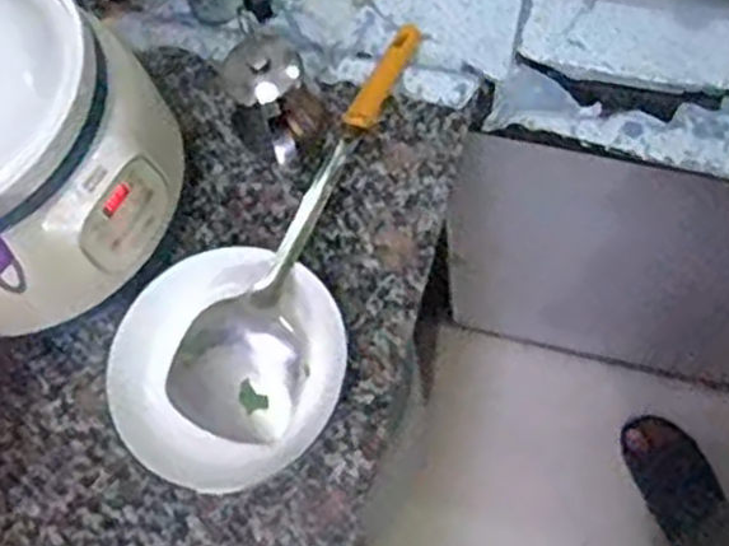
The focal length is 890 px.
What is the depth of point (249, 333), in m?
0.688
